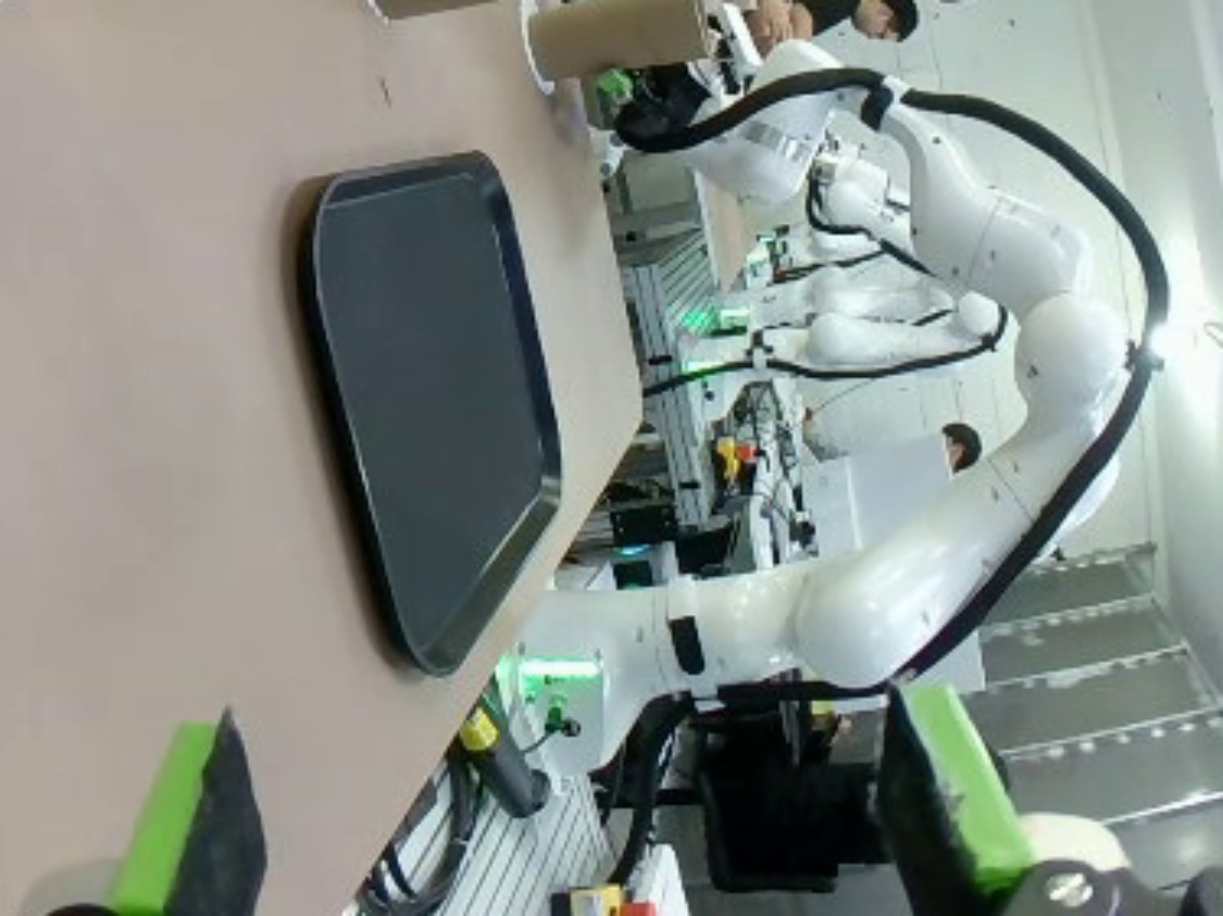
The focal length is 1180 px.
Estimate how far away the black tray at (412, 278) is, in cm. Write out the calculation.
Physical span ~ 27.5 cm
Edge pixels: (388, 168), (486, 621)
Span in the image = sqrt((486 - 388)**2 + (621 - 168)**2) = 463 px
Distance from the camera = focal length * physical span / span in the image = 1180 * 27.5 / 463 = 70.1 cm
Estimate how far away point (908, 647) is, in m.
0.998
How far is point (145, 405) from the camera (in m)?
0.409
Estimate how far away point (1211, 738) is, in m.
3.665
